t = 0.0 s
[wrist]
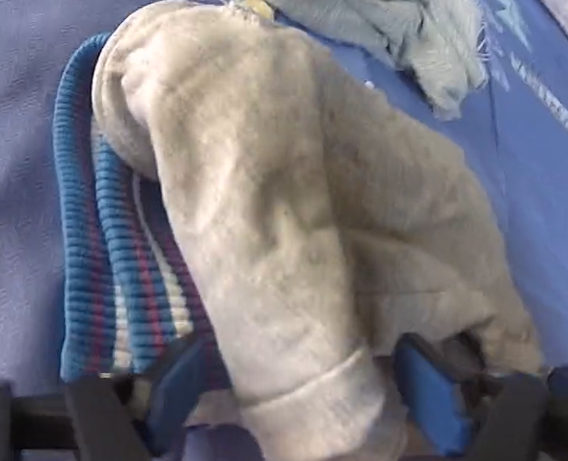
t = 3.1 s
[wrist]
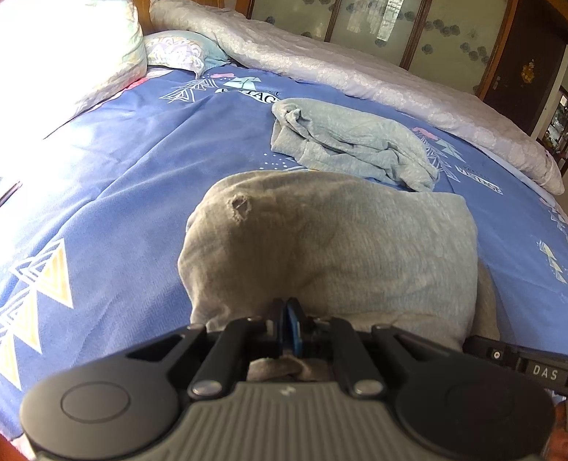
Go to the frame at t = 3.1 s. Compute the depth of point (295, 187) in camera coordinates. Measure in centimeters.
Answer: ~15.7 cm
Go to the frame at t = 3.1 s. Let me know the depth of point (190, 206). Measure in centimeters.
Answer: ~26.7 cm
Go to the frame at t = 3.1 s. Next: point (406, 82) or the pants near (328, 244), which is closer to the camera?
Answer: the pants near (328, 244)
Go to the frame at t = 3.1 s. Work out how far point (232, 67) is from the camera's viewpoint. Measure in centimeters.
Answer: ~77.5 cm
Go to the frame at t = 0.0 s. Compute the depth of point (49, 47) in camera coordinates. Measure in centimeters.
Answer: ~22.8 cm
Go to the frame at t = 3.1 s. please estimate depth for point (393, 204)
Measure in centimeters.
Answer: ~17.9 cm
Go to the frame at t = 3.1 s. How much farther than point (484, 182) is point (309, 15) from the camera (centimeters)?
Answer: ~108.4 cm
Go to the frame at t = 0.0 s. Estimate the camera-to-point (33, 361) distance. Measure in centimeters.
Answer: ~17.4 cm
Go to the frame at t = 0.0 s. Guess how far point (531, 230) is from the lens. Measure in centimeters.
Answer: ~46.8 cm
